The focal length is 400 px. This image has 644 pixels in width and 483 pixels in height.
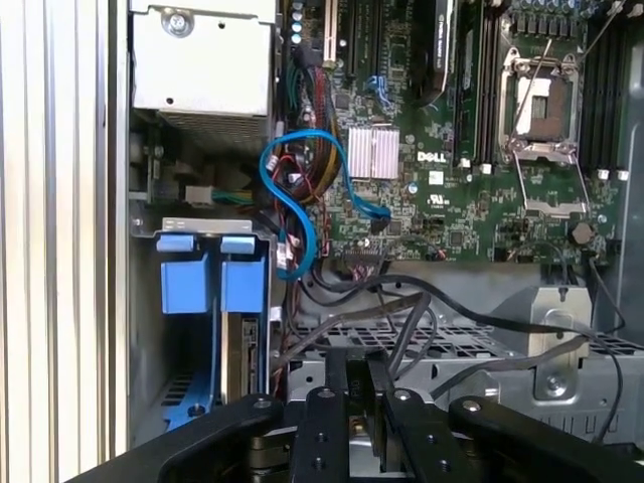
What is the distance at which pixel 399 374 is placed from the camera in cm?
27.4

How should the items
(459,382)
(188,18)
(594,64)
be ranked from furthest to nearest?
(594,64)
(459,382)
(188,18)

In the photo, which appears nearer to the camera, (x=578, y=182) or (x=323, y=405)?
(x=323, y=405)

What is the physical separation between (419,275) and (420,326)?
0.047m

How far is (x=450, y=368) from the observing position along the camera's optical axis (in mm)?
281

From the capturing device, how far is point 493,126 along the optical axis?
1.135 feet

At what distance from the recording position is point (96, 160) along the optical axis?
33.1 centimetres

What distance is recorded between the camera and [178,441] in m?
0.087

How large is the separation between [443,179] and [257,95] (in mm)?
216

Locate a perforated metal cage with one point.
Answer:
(453, 337)

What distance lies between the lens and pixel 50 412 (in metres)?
0.338

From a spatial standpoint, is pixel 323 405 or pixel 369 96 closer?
pixel 323 405

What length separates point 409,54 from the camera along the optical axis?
33.8 centimetres

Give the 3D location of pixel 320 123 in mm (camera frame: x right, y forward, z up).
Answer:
(-1, 267, 83)

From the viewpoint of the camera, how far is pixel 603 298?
1.234ft

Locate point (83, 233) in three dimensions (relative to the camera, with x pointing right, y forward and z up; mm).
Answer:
(-201, 333, 11)

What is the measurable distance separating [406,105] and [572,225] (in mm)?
197

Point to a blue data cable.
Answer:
[301, 216]

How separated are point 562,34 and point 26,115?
46.3 centimetres
